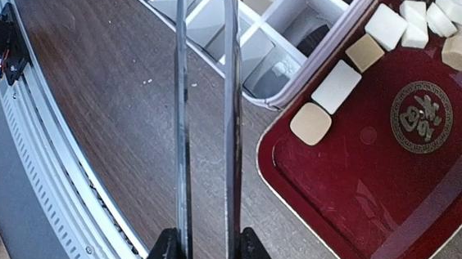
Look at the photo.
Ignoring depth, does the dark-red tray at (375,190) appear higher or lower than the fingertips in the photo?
higher
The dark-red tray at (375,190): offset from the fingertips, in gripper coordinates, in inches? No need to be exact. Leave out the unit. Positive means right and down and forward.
5, 2, 3
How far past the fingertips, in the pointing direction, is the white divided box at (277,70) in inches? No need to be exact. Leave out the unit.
6
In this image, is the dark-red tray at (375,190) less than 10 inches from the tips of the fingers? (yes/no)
yes
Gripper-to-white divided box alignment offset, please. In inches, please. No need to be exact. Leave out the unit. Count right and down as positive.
2, -1
